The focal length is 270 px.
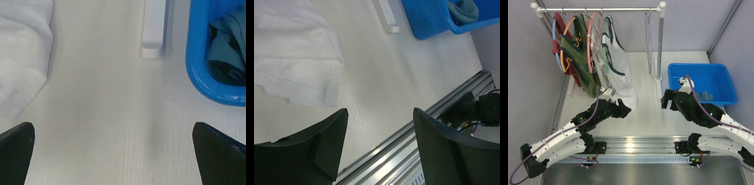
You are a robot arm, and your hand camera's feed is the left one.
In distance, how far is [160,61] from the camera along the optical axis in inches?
15.17

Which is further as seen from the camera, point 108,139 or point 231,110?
point 108,139

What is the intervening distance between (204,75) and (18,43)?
302mm

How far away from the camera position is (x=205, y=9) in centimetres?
25.6

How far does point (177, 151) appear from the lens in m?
0.36

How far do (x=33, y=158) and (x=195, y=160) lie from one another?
24.0 cm

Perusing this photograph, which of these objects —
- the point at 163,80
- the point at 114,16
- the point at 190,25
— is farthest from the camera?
the point at 114,16

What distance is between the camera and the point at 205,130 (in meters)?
0.13

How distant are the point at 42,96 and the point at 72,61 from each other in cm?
7.2

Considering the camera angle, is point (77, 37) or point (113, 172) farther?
point (77, 37)

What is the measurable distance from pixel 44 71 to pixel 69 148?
12.4cm

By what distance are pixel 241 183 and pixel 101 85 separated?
0.32 m

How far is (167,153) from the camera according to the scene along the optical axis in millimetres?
366

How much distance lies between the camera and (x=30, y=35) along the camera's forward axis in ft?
1.33

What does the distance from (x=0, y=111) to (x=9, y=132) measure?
328 millimetres

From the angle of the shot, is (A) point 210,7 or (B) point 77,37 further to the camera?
(B) point 77,37

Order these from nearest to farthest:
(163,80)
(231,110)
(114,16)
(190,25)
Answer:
(190,25), (231,110), (163,80), (114,16)

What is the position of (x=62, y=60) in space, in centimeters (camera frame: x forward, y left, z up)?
(41.9, 9.5, 5.1)

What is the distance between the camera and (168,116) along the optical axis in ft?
1.22

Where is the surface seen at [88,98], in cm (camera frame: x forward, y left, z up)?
(40.1, 5.2, -0.9)

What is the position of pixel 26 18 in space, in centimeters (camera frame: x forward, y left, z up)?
(39.9, 14.6, 11.3)

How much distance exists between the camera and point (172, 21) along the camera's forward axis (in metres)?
0.39

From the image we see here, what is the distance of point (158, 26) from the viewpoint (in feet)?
1.23
